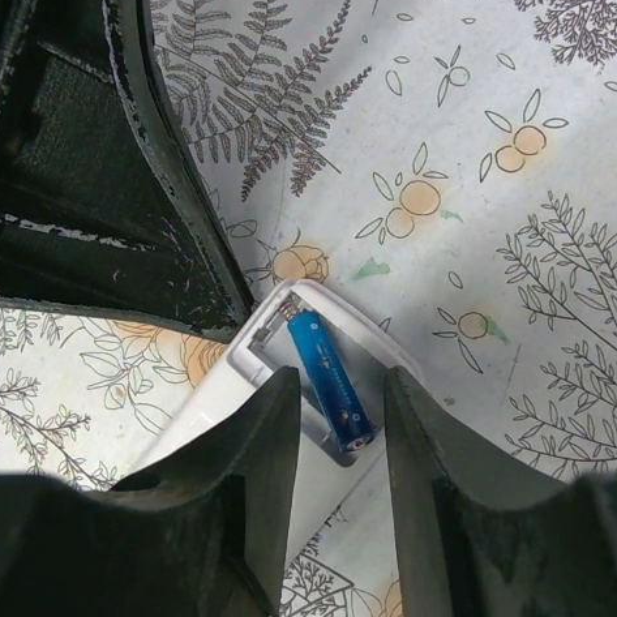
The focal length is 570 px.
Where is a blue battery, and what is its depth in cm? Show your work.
Location: (339, 405)
Edges: (296, 313), (360, 447)
Span in the image = sqrt((360 - 296)^2 + (447 - 313)^2) = 148 px
Physical span: about 4.2 cm
Distance = focal length * physical span / span in the image = 570 * 4.2 / 148 = 16.2 cm
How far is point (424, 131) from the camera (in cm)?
17.9
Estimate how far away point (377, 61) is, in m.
0.187
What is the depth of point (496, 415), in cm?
16.0
